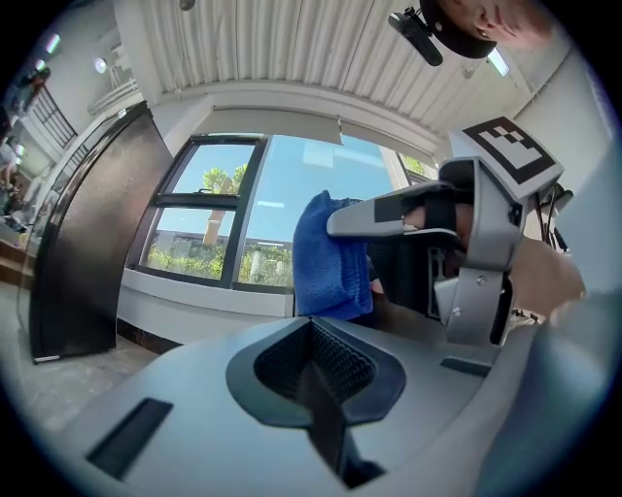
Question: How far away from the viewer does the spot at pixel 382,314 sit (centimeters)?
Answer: 17.5 cm

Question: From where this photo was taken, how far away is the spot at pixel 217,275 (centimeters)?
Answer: 95.6 cm

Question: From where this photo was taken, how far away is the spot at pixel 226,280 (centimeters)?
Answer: 83.8 cm

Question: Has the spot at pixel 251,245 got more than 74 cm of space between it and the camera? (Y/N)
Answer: Y

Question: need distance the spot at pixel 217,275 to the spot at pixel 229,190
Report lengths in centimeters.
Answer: 72.7 cm

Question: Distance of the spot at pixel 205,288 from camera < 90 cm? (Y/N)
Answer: Y

